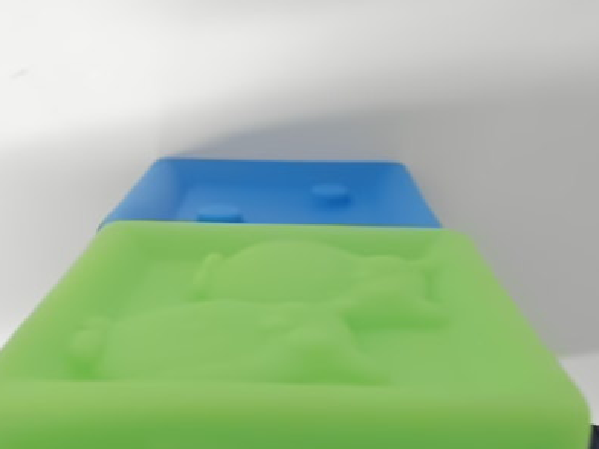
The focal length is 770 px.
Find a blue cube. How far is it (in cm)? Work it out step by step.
Pixel: (191, 190)
Edges: (130, 192), (419, 193)
Size in the image = sqrt((419 - 130)^2 + (193 - 192)^2) = 289 px
Actual size: about 5.5 cm
Distance from the camera = focal length * actual size / size in the image = 770 * 5.5 / 289 = 14.7 cm
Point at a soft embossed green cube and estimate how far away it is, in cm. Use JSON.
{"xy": [252, 411], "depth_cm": 7.4}
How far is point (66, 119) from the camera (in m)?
0.162
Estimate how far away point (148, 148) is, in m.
0.163
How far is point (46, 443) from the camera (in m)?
0.073
